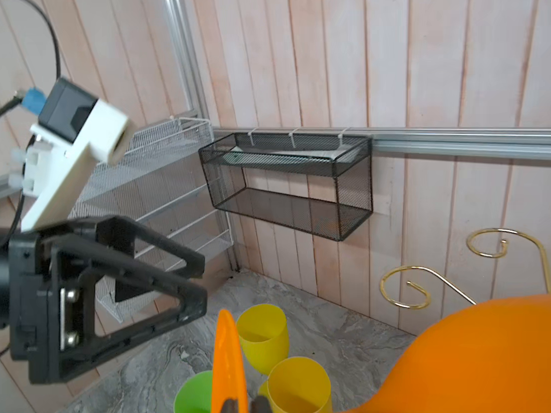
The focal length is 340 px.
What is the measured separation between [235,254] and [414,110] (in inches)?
24.54

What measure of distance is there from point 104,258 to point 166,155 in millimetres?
564

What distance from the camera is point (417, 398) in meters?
0.112

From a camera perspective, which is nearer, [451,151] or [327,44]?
[451,151]

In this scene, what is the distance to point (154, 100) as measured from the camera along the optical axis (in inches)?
30.45

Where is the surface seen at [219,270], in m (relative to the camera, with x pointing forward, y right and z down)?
(0.979, -0.173, 0.179)

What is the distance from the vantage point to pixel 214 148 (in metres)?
0.708

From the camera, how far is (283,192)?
80.4 cm

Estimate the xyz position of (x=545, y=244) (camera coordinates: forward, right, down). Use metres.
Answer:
(0.519, 0.382, 0.053)

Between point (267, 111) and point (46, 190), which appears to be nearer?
point (46, 190)

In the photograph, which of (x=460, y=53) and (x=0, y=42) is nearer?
(x=460, y=53)

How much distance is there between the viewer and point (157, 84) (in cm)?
77.3

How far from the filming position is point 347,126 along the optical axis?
2.122 ft

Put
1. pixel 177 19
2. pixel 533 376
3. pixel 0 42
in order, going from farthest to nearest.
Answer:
1. pixel 177 19
2. pixel 0 42
3. pixel 533 376

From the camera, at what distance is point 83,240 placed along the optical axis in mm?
155

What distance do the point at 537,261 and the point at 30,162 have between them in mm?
640

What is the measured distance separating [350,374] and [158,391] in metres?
0.380

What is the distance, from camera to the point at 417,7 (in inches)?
20.25

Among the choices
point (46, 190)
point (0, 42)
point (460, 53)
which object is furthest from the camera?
point (0, 42)

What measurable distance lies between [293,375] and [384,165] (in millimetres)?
374

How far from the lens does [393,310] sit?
72.5 cm

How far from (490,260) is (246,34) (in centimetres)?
59.5

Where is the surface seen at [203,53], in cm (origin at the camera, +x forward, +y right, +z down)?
(79.1, -17.4, -33.3)
